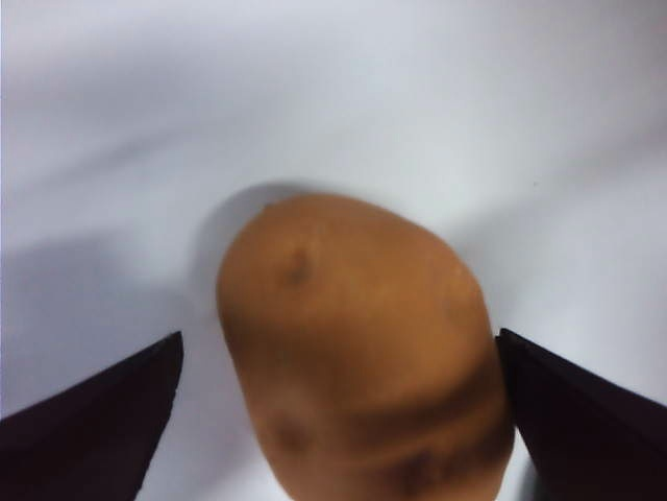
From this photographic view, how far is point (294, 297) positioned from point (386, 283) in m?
0.021

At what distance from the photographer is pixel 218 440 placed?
14.7cm

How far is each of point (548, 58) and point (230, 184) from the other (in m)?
0.125

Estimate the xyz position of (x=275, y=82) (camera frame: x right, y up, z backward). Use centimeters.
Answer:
(-2.3, 5.7, -16.2)

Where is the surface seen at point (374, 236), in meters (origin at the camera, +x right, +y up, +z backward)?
(0.008, 0.003, -0.111)

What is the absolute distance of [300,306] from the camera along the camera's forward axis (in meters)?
0.104

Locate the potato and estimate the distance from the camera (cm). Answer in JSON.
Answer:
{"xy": [360, 350], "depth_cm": 10.1}

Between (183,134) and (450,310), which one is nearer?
(450,310)

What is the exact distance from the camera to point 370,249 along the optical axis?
0.355 feet

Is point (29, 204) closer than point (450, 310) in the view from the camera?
No

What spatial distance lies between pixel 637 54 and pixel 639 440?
168mm

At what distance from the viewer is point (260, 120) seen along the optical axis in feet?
0.526

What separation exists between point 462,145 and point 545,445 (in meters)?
0.113

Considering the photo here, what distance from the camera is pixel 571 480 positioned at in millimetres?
74

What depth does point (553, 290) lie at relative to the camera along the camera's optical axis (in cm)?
17.3

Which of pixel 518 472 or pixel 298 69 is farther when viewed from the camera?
pixel 298 69

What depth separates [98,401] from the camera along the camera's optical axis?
0.279 ft

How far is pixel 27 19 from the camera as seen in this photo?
0.488 ft
